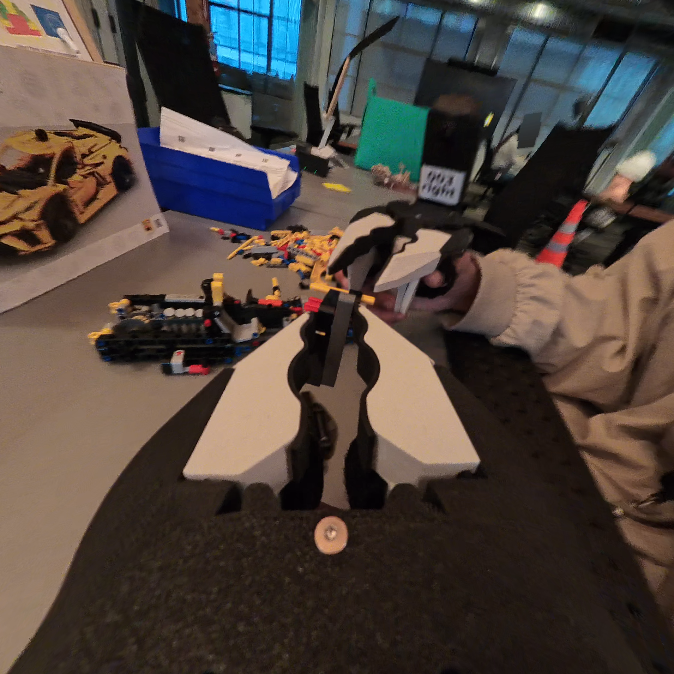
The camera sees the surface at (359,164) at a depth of 130.7 cm.
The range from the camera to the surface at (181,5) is 440.5 cm.
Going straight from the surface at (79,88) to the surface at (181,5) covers 669.4 cm.
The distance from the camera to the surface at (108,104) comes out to 33.2 cm.
